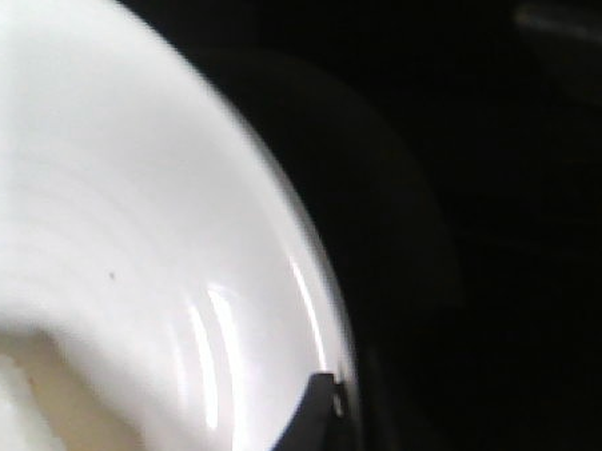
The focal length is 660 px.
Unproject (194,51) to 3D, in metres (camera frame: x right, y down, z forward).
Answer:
(-0.026, -0.042, 0.162)

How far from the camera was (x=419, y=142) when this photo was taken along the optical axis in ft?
0.45

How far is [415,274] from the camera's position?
136 millimetres

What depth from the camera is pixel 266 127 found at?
0.15 m

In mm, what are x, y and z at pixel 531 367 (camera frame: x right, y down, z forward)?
(45, 28, 126)

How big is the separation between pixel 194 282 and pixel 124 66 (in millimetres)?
44

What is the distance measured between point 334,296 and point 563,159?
51mm

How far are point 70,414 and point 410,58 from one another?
0.356 ft

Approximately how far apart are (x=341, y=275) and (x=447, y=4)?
2.38 inches

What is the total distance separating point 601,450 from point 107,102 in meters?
0.12

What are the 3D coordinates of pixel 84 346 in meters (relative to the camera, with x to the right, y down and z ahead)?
(-0.048, 0.027, 0.150)

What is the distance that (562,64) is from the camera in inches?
4.84

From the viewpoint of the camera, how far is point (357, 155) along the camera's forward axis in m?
0.14

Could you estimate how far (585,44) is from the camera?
120 millimetres

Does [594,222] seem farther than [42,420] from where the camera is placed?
No

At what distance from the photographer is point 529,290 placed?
126 millimetres

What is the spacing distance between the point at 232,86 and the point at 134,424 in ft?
0.26

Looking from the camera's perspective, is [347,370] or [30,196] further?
[30,196]

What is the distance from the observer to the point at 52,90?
143mm

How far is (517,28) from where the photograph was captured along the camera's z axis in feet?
0.42
